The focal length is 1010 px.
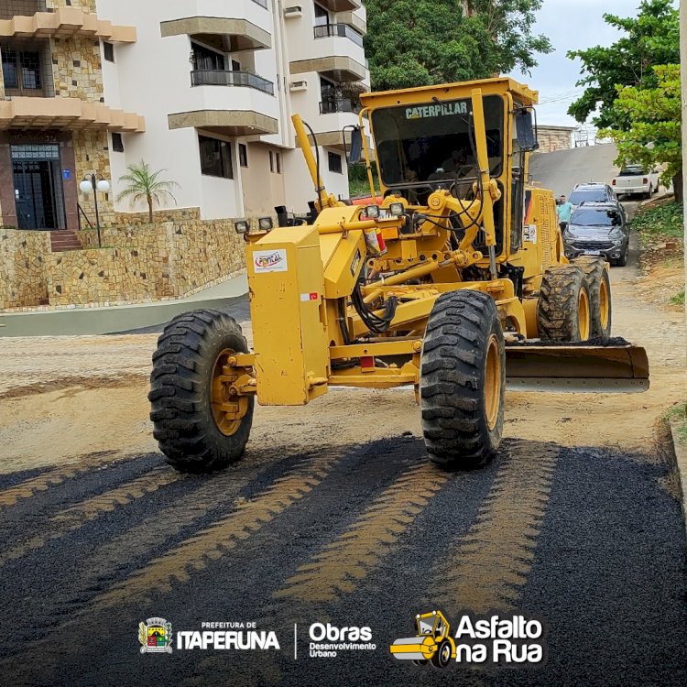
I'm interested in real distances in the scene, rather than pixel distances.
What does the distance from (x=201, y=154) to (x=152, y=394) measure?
27.7 m

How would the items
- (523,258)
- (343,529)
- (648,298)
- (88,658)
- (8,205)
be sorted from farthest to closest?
(8,205) > (648,298) > (523,258) > (343,529) > (88,658)

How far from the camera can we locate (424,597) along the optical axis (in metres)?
4.85

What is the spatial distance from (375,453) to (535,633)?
3.99m

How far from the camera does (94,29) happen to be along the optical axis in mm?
30984

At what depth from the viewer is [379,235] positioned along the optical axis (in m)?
8.80

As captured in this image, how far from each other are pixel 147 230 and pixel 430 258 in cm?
1948

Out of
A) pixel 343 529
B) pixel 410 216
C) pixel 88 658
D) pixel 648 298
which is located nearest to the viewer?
pixel 88 658

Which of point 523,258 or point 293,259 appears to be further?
point 523,258

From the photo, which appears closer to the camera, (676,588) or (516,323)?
(676,588)

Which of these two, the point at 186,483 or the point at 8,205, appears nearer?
the point at 186,483

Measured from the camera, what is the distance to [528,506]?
633cm

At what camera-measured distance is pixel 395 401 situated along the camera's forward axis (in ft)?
35.3

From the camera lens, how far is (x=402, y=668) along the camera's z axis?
4172 mm

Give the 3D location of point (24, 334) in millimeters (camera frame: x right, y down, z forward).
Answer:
(-6846, -187, 21688)

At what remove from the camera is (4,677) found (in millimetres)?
4301

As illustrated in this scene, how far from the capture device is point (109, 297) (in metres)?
25.7

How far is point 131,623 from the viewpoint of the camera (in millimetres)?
4781

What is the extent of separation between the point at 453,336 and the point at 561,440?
1795mm

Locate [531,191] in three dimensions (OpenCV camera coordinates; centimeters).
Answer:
(209, -169, 1125)

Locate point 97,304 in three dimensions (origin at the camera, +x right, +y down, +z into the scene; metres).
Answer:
(-6.19, -0.98, 25.44)

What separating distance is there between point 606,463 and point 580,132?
71.0m

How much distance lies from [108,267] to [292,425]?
1680 centimetres
